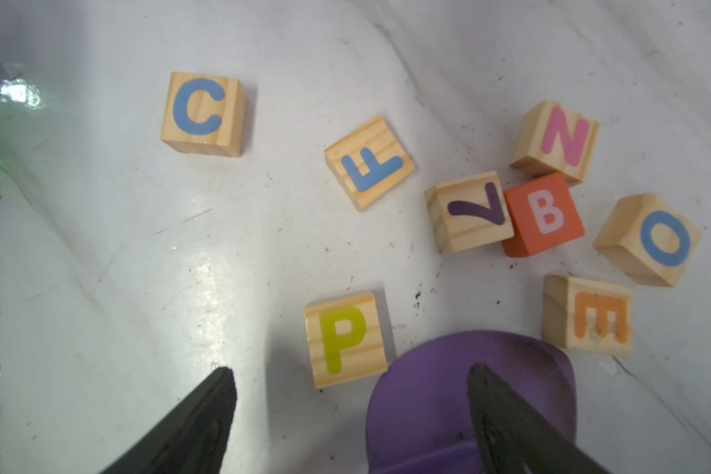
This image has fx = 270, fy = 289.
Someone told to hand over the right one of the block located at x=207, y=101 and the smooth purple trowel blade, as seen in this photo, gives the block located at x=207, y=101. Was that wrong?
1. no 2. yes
2
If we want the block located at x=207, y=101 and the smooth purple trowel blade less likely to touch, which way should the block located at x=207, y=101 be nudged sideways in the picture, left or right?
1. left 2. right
1
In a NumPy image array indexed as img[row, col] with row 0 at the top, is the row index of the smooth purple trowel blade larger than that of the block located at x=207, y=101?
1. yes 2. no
1
